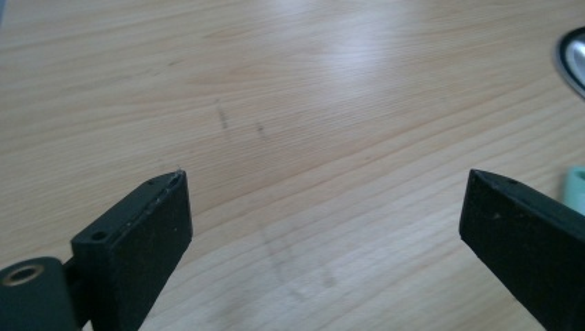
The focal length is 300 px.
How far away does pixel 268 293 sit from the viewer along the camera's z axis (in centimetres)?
13.5

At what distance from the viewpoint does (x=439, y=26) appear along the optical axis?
277 millimetres

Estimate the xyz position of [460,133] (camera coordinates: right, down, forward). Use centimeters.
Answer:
(11.3, -2.1, 19.8)

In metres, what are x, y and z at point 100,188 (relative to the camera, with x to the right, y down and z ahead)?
(-0.106, 0.013, 0.164)

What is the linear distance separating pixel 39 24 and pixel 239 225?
27.1cm

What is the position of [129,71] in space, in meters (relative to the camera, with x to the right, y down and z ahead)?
(-0.123, -0.071, 0.225)

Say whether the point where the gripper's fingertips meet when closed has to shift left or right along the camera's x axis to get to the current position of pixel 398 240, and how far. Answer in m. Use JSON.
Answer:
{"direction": "right", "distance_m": 0.044}

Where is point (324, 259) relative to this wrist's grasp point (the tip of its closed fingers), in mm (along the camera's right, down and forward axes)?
(6, 39, 32)

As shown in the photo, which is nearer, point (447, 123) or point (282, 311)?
point (282, 311)

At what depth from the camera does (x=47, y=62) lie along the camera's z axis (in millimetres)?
229

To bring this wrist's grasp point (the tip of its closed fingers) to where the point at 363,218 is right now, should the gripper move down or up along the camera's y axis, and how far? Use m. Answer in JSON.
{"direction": "down", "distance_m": 0.022}

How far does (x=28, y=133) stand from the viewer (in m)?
0.187

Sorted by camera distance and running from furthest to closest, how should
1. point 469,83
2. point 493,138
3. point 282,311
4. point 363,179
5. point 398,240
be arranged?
point 469,83, point 493,138, point 363,179, point 398,240, point 282,311

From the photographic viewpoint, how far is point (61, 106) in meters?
0.201

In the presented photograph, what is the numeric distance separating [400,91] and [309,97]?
2.69 inches

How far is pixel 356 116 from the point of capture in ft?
0.667

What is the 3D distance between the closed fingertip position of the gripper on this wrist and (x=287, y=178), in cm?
6.1

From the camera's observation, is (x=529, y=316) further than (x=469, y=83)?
No

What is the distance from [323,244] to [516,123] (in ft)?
0.544

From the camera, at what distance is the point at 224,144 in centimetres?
18.5

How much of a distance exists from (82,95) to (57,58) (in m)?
0.056

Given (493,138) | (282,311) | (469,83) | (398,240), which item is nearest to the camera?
(282,311)

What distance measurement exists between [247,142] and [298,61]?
0.092 metres

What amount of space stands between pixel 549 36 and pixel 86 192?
15.45 inches

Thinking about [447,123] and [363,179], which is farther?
[447,123]

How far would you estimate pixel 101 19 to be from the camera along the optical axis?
26.6cm

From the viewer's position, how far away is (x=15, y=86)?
0.697 ft
